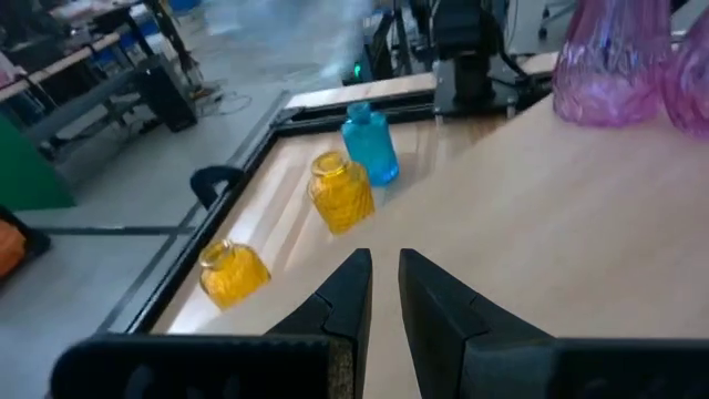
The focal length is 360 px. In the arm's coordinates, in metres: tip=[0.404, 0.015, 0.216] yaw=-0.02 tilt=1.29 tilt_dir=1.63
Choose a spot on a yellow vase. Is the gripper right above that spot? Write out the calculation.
Yellow vase: pixel (235, 272)
Going straight down, the gripper lands at: (430, 385)
Gap right in the picture ≈ -0.170 m
Gap up in the picture ≈ 0.158 m
Picture right, in the arm's axes = (cos(yaw), sin(yaw)) = (cos(-0.02), sin(-0.02)) = (1.000, -0.020)
Picture up, in the arm's axes = (-sin(yaw), cos(yaw)) = (0.020, 1.000)
Move = gap right · picture right + gap up · picture up = -0.170 · (1.000, -0.020) + 0.158 · (0.020, 1.000) = (-0.167, 0.161) m
New position = tip + move = (0.404, 0.015) + (-0.167, 0.161) = (0.237, 0.176) m
Length of the move = √((-0.167)² + 0.161²) = 0.232 m
Lined up (within 0.02 m)? 0.232 ≥ 0.02, so no
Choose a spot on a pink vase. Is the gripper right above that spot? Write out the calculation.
Pink vase: pixel (616, 51)
Going straight down, the gripper lands at: (430, 385)
Gap right in the picture ≈ 0.153 m
Gap up in the picture ≈ 0.157 m
Picture right, in the arm's axes = (cos(yaw), sin(yaw)) = (cos(-0.02), sin(-0.02)) = (1.000, -0.020)
Picture up, in the arm's axes = (-sin(yaw), cos(yaw)) = (0.020, 1.000)
Move = gap right · picture right + gap up · picture up = 0.153 · (1.000, -0.020) + 0.157 · (0.020, 1.000) = (0.156, 0.154) m
New position = tip + move = (0.404, 0.015) + (0.156, 0.154) = (0.560, 0.169) m
Length of the move = √(0.156² + 0.154²) = 0.219 m
Lined up (within 0.02 m)? 0.219 ≥ 0.02, so no
